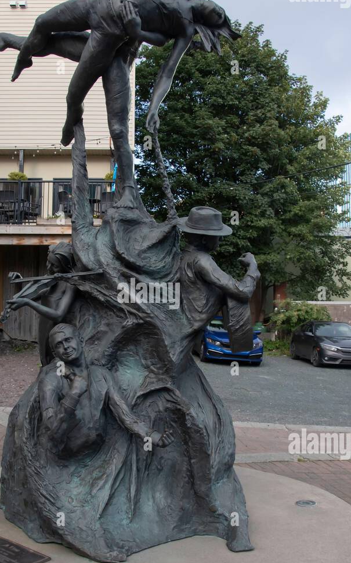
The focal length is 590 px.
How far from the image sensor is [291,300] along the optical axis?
2156 cm

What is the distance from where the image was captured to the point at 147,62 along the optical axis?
24299mm

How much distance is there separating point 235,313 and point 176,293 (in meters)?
0.50

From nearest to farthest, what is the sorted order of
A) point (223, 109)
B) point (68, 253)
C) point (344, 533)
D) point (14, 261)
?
1. point (344, 533)
2. point (68, 253)
3. point (14, 261)
4. point (223, 109)

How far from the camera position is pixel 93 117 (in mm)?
18571

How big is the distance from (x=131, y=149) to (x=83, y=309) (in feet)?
5.19

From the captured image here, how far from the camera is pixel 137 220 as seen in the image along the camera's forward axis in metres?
5.09

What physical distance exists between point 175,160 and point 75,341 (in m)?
19.3

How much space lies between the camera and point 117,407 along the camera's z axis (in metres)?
4.25

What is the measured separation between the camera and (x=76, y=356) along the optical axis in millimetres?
4225

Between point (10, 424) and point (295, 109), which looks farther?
point (295, 109)

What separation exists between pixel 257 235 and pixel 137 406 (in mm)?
19433

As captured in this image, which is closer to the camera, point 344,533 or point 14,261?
point 344,533

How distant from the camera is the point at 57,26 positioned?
5014mm

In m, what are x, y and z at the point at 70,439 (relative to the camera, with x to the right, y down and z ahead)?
(-0.75, 1.13, 4.09)

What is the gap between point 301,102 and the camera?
24747 mm

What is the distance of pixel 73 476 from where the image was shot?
412cm

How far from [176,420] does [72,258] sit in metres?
1.67

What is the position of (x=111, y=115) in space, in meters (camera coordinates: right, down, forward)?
(-0.57, -1.48, 5.30)

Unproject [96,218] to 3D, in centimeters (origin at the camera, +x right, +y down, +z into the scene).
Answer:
(-203, -161, 1510)

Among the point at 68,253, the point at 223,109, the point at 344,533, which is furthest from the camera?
the point at 223,109

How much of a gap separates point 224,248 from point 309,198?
5.16 meters

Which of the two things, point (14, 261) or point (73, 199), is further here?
point (14, 261)
